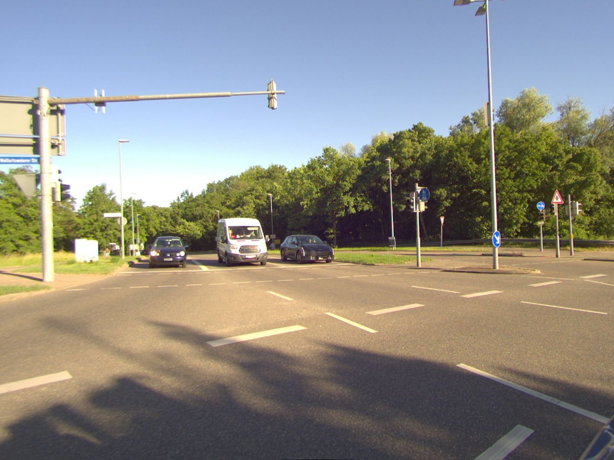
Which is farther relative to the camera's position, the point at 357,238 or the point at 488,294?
the point at 357,238

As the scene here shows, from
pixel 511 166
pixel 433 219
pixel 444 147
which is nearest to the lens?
pixel 511 166

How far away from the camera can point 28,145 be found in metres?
11.8

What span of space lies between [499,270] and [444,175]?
25.6 meters

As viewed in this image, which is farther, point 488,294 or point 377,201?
point 377,201

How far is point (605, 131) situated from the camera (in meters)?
42.6

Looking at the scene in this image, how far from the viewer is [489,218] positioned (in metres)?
35.5

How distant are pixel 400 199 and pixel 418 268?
25.2 meters

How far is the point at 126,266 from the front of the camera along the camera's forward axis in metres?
18.5

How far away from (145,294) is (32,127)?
694cm

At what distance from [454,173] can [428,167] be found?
9.50 meters

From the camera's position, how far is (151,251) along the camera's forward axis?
17682 mm

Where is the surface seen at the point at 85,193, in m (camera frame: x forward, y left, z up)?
(68.22, 38.73, 6.23)

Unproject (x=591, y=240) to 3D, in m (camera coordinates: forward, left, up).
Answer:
(28.67, -22.01, -0.77)

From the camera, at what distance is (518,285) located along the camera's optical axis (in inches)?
393

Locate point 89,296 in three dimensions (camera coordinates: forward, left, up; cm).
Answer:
(854, 476, -142)

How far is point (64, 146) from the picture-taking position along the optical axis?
12.0 meters

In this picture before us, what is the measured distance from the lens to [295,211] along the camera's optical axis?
5226 cm

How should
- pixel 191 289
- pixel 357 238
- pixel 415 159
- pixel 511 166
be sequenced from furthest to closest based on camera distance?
pixel 357 238, pixel 415 159, pixel 511 166, pixel 191 289

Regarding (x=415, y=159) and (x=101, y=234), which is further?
(x=101, y=234)

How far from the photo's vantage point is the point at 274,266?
17.4m

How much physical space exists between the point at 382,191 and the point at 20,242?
4979 centimetres

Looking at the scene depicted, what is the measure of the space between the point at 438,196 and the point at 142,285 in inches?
1575
